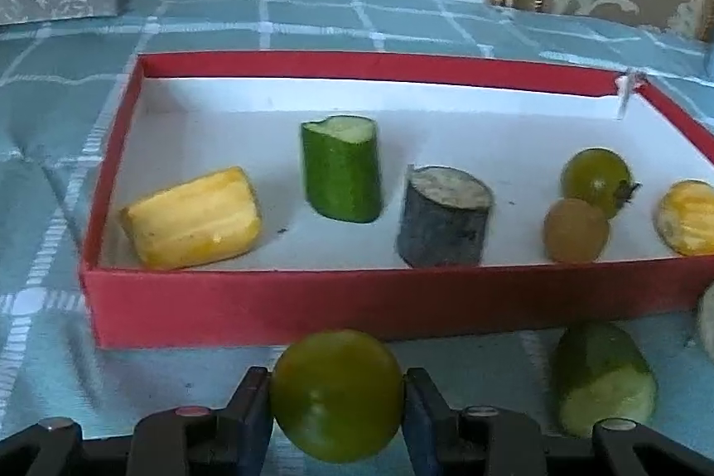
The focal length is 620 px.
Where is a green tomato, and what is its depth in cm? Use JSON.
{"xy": [335, 387], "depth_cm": 13.4}
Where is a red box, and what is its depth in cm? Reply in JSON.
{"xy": [211, 305], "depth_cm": 18.1}
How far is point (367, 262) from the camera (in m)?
0.238
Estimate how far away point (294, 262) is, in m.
0.233
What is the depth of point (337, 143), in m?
0.241
